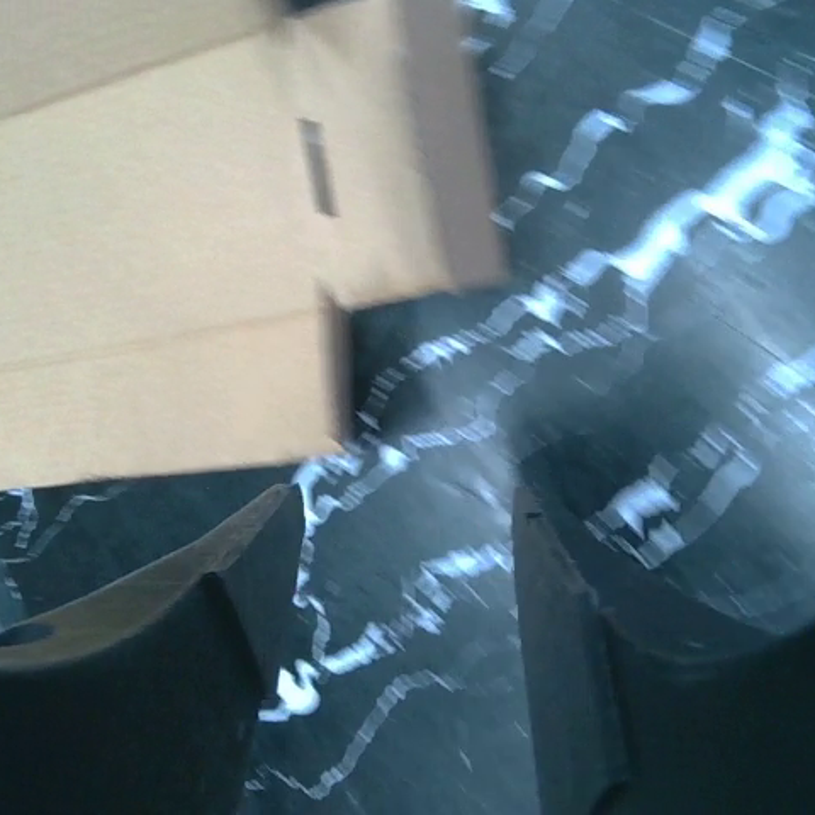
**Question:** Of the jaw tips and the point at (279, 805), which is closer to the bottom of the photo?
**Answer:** The point at (279, 805).

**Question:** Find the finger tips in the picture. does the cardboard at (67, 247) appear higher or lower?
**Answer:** Higher.

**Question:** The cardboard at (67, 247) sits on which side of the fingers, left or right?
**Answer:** Left.

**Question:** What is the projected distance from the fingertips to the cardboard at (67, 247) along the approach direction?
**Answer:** About 5.5 in.

